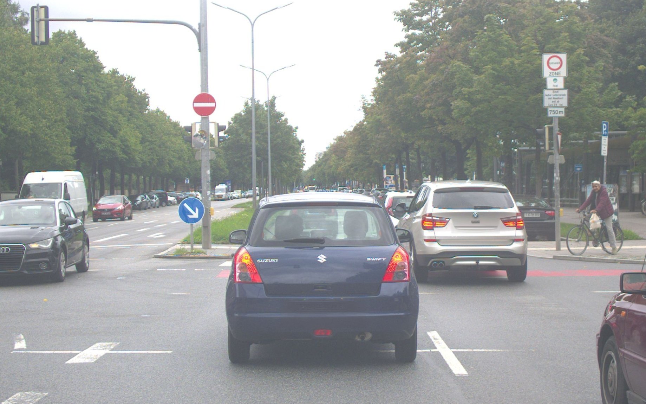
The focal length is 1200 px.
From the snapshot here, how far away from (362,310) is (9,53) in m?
59.1

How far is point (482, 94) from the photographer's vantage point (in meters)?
43.7

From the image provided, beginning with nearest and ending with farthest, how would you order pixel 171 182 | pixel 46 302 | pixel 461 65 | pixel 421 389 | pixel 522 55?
pixel 421 389 < pixel 46 302 < pixel 171 182 < pixel 522 55 < pixel 461 65

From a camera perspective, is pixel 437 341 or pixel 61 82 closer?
pixel 437 341

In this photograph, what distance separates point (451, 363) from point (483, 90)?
32.3m

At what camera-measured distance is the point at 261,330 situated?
9654 mm

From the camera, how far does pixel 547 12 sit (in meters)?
43.4

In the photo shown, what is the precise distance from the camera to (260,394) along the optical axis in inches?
360

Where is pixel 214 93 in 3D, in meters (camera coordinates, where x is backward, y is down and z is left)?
(-29.57, -2.66, 2.66)

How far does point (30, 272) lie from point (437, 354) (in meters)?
10.1

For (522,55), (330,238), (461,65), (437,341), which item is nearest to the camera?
(330,238)

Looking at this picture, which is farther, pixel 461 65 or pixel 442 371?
pixel 461 65

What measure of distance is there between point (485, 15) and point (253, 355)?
41192 millimetres

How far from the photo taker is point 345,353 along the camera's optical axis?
962 cm

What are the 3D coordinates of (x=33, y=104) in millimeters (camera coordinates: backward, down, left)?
(-64968, -5217, 15665)

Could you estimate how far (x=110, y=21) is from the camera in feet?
97.5

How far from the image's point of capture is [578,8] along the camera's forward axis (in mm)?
42655

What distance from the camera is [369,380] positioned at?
385 inches

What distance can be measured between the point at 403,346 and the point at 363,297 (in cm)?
50

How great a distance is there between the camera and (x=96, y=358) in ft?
36.5

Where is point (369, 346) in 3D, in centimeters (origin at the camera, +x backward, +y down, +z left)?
(-981, 117, -38)

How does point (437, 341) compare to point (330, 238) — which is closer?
point (330, 238)

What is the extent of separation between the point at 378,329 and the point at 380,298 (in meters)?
0.26
